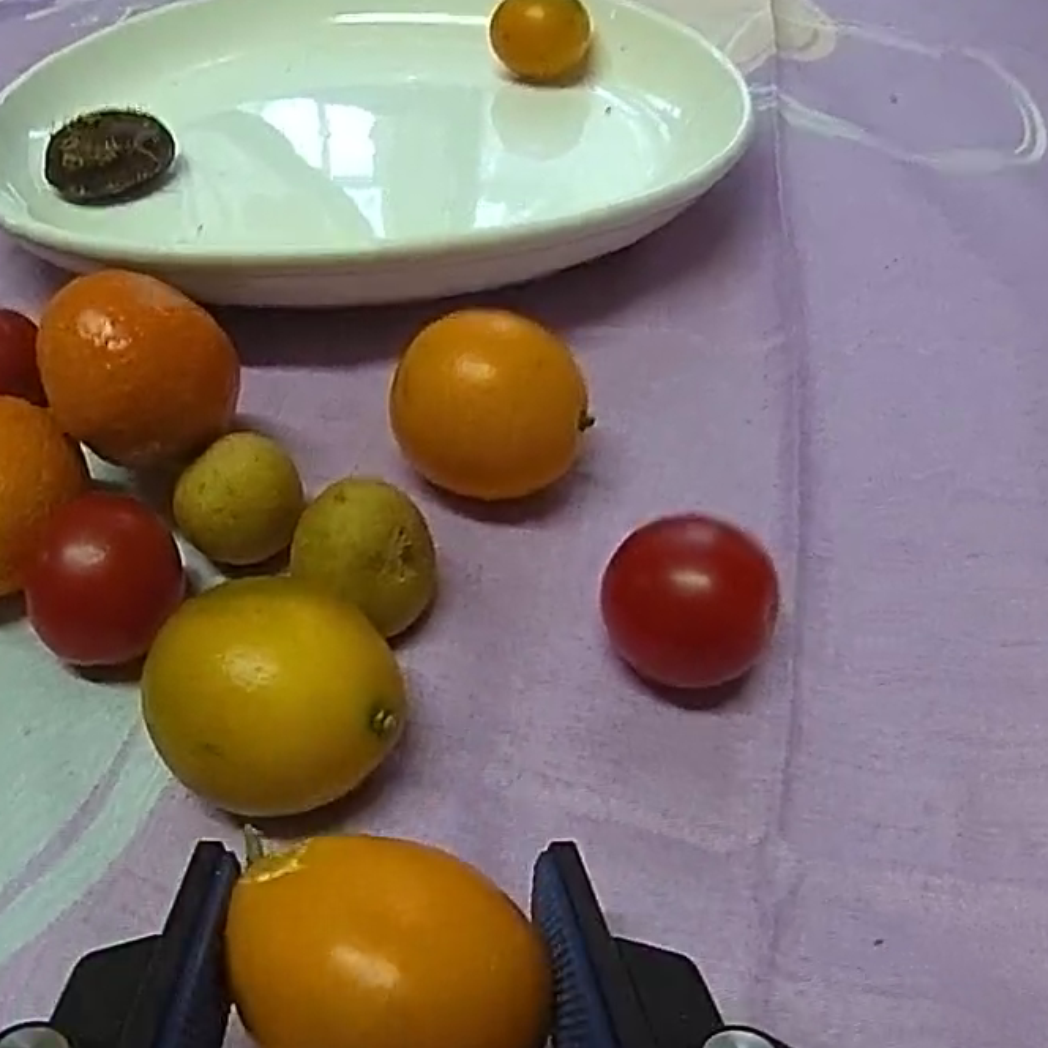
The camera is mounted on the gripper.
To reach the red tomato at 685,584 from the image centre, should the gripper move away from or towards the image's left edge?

Away from

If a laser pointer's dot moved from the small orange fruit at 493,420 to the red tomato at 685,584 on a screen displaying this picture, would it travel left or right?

Right

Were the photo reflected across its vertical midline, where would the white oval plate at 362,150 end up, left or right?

Right

